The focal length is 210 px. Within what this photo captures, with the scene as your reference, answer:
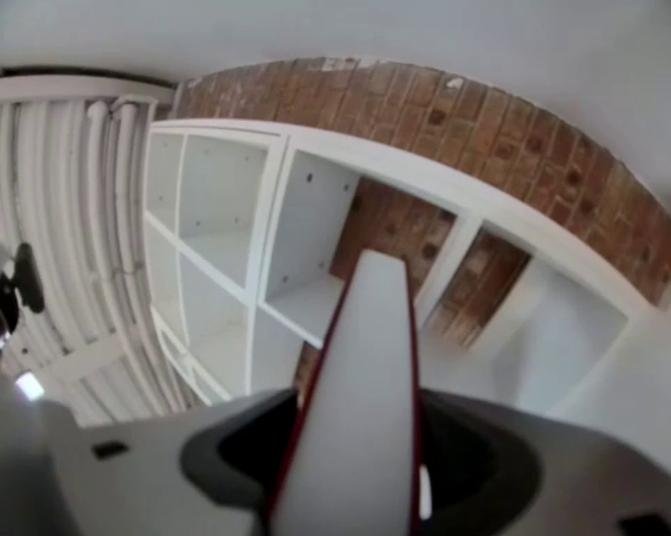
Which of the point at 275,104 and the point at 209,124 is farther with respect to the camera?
the point at 275,104

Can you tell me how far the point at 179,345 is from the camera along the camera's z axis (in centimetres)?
68.4

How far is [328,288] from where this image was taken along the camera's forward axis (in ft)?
1.57

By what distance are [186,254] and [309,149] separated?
16.52 inches

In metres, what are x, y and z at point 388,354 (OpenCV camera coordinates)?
(0.029, 0.048, 0.107)

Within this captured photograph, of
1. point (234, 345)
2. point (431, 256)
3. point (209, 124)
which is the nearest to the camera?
point (209, 124)

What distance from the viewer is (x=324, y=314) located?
0.38m

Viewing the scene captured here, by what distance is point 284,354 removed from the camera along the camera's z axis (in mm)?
592

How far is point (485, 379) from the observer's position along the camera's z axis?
13.43 inches

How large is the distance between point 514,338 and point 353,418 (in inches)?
18.32

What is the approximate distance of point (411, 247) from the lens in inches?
20.34

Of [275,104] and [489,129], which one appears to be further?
[275,104]

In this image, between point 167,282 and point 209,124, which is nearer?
point 209,124

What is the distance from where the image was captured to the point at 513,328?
352 millimetres

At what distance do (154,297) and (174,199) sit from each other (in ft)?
1.48

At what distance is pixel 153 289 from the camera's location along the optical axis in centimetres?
75.5

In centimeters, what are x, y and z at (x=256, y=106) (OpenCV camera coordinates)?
(-30.3, -61.9, 68.3)

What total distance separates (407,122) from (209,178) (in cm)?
51.6

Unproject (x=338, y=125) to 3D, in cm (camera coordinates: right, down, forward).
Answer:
(0.4, -40.8, 54.9)

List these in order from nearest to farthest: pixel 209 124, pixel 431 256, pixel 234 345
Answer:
pixel 209 124
pixel 431 256
pixel 234 345

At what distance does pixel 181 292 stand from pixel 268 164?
0.51 metres

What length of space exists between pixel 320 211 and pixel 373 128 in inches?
12.38

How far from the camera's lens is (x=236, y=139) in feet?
1.02
